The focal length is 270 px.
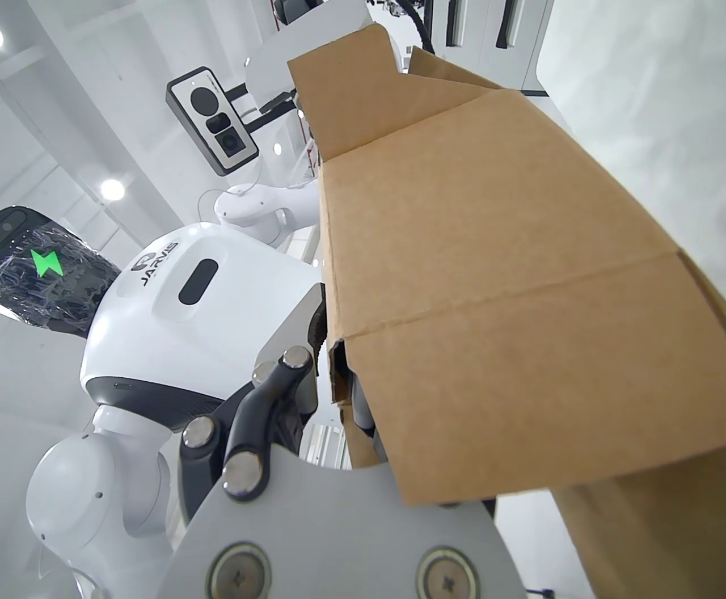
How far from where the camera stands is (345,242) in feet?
0.282

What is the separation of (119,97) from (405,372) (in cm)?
495.4

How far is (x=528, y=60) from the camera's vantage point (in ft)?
2.209

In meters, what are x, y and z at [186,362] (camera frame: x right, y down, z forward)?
(-0.179, 0.077, 0.290)

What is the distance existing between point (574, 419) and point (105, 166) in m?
4.897

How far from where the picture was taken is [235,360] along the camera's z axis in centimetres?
30.4

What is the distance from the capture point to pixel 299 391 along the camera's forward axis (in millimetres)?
82

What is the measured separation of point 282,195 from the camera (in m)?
0.540

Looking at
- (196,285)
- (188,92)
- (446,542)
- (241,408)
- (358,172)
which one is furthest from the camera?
(196,285)

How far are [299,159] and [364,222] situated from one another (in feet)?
22.309

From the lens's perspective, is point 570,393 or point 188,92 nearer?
point 570,393

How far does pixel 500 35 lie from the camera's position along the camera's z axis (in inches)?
25.25

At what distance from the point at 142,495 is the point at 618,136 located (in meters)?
0.660

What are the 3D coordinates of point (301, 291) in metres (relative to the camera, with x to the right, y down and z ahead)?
(-0.071, 0.001, 0.370)

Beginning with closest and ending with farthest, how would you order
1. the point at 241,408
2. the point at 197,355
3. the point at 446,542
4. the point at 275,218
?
the point at 446,542, the point at 241,408, the point at 197,355, the point at 275,218

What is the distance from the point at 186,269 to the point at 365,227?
12.53 inches

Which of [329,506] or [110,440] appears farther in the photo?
[110,440]

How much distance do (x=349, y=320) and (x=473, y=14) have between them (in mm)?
933

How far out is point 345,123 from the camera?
0.109 metres

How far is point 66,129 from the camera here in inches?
116.94

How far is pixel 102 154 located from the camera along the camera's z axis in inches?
129.31

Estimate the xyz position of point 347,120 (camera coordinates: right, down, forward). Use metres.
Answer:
(-0.002, -0.069, 0.109)

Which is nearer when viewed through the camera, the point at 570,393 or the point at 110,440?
the point at 570,393
